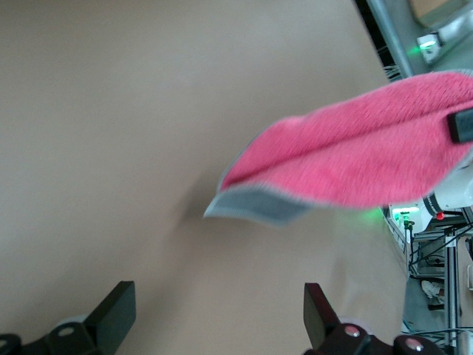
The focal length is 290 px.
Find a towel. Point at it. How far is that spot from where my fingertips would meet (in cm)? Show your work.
Where the fingertips would meet: pixel (220, 289), depth ≈ 16.4 cm
Towel: pixel (378, 148), depth ≈ 22.8 cm
Forward = object depth - fingertip depth = 22.8 - 16.4 = 6.4 cm
Right of the fingertips ≈ 12.2 cm
Down from the fingertips ≈ -8.8 cm
Straight-line distance = √(forward² + right² + down²) = √(6.4² + 12.2² + (-8.8)²) = 16.3 cm
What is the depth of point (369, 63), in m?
1.21
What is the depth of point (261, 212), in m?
0.31
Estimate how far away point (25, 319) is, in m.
0.28
